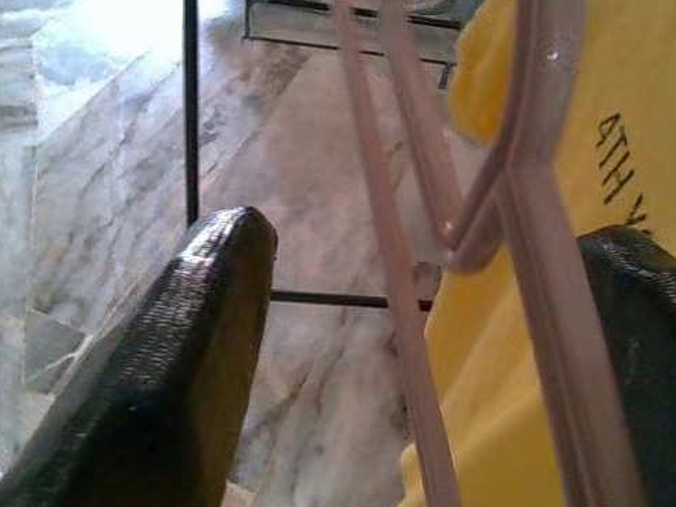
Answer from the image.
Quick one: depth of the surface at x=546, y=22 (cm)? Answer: 8.2
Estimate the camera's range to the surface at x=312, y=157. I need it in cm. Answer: 109.1
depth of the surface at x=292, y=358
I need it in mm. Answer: 867
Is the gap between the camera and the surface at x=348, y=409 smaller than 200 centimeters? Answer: Yes.
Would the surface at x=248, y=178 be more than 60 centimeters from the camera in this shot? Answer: Yes.
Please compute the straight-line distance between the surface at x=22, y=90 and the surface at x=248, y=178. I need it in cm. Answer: 47.4
